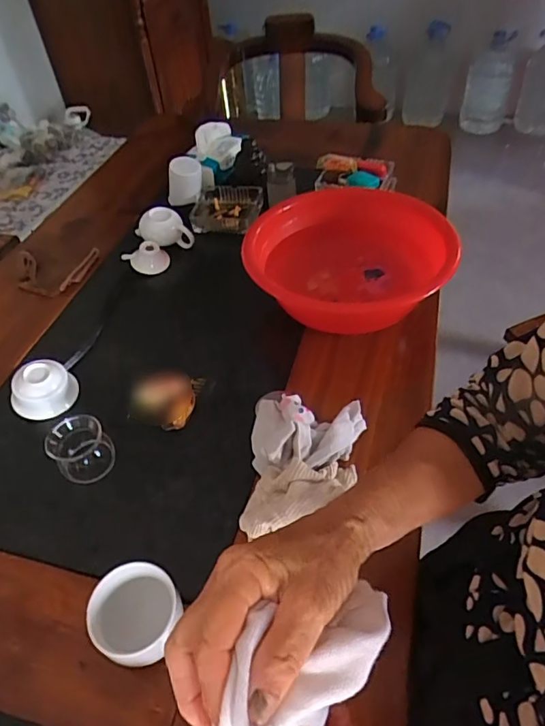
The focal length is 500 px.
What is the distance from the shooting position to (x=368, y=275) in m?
0.76

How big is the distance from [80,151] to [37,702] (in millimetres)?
1471

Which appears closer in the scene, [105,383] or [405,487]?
[405,487]

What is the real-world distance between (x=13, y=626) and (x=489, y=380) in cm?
49.0

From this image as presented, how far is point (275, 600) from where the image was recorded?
0.836 feet

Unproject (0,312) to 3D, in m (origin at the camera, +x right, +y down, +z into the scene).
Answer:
(-0.436, -0.080, 0.800)

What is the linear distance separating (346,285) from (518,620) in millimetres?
532

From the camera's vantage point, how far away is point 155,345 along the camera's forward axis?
766mm

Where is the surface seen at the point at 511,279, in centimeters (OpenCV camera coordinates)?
(87.2, -30.4, 181.8)

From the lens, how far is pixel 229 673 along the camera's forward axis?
0.23 m

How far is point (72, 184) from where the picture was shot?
1.42m

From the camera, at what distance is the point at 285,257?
2.537 feet

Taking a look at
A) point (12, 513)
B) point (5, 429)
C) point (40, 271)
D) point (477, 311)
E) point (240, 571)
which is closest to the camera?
point (240, 571)

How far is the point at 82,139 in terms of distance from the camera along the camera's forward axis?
1.56m

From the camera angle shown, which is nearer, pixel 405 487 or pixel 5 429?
pixel 405 487

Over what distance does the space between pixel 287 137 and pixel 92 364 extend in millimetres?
739

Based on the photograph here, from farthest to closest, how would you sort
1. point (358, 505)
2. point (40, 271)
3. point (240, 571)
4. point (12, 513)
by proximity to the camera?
1. point (40, 271)
2. point (12, 513)
3. point (358, 505)
4. point (240, 571)

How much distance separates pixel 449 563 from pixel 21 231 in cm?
122.5

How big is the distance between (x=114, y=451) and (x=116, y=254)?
0.41 m

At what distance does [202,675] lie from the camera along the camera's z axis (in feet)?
0.76

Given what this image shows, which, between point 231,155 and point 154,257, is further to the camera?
point 231,155

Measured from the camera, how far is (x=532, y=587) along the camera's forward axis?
294 mm

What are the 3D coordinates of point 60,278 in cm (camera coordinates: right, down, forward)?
(-36.5, -14.5, 85.8)
